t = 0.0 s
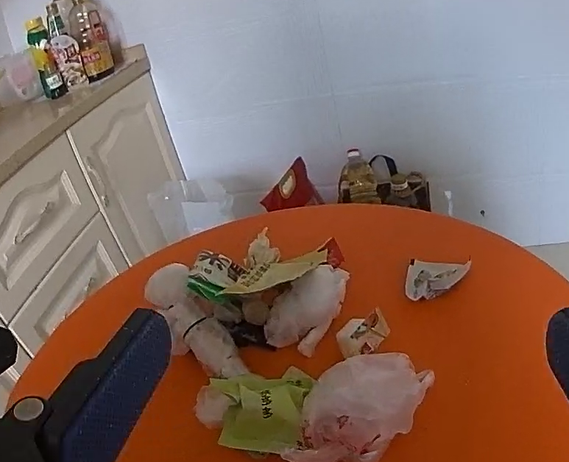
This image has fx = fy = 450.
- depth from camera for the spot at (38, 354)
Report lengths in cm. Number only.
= 46.6
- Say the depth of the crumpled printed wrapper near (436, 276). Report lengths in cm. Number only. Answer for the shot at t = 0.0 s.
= 39.7
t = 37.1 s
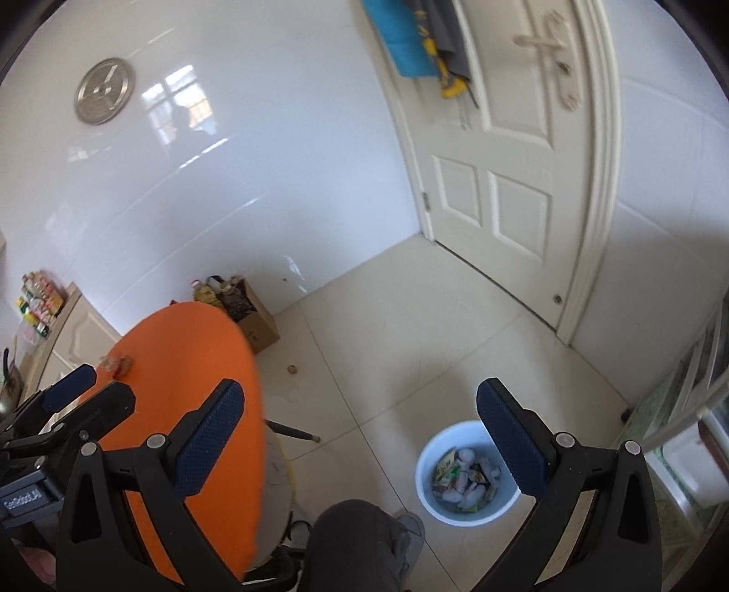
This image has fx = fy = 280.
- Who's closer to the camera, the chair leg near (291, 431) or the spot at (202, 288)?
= chair leg near (291, 431)
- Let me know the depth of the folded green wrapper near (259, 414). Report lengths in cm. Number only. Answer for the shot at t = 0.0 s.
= 31.3
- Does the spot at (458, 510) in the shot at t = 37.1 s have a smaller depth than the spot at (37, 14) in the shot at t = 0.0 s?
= Yes
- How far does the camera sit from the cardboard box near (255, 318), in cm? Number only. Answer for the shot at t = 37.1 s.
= 121.5
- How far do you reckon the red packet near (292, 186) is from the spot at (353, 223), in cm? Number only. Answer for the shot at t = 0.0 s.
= 80.3
